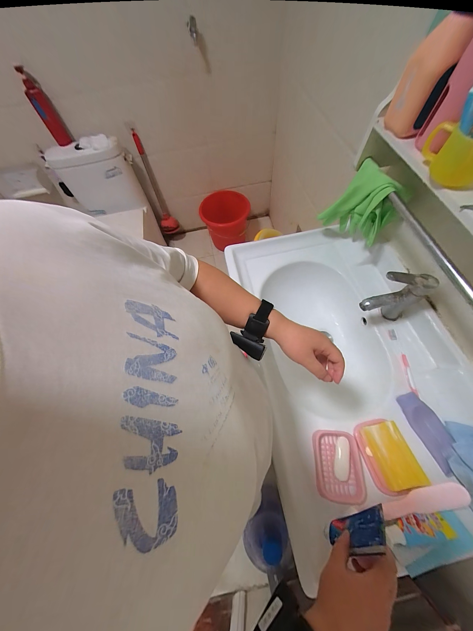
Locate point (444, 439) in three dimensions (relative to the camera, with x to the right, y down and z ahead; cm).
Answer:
(42.8, 25.6, 44.9)

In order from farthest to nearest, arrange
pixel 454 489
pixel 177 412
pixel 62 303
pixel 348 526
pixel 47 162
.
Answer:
pixel 47 162
pixel 454 489
pixel 348 526
pixel 177 412
pixel 62 303

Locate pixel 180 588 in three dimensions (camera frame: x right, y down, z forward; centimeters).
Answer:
(-3.6, 17.7, 14.1)

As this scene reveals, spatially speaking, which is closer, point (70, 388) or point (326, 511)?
point (70, 388)

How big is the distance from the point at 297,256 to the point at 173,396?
2.080 ft

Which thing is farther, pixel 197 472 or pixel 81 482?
pixel 197 472

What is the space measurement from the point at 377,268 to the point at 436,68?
40.8cm

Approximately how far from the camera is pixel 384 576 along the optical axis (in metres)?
0.284

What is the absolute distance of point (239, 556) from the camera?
38.05 inches

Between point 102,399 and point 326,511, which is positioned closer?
point 102,399

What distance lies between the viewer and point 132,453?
15.1 centimetres

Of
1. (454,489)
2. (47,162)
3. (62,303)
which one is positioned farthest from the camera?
(47,162)

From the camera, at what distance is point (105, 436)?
14.4cm

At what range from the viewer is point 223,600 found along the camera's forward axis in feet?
2.911

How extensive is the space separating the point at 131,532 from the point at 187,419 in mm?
72

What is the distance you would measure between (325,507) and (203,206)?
1.495m

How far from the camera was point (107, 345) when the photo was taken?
167 mm

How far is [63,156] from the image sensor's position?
3.576 ft

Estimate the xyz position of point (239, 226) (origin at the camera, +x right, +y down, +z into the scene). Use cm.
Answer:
(2.2, -59.6, 146.1)

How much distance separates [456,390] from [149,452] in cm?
63.9

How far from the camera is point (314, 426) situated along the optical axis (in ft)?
1.650

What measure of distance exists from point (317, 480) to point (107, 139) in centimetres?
154.8

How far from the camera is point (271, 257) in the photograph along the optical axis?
0.712 metres
